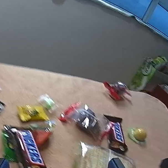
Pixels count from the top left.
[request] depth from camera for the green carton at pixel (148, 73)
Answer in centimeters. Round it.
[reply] 98 cm
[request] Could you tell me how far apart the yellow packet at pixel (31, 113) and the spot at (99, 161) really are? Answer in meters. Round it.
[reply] 0.13 m
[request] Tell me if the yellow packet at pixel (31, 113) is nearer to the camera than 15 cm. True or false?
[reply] false
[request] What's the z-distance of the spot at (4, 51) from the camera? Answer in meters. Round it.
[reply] 0.72 m
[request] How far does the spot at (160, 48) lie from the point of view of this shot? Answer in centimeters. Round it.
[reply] 99 cm
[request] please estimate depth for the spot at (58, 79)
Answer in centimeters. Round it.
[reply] 37 cm
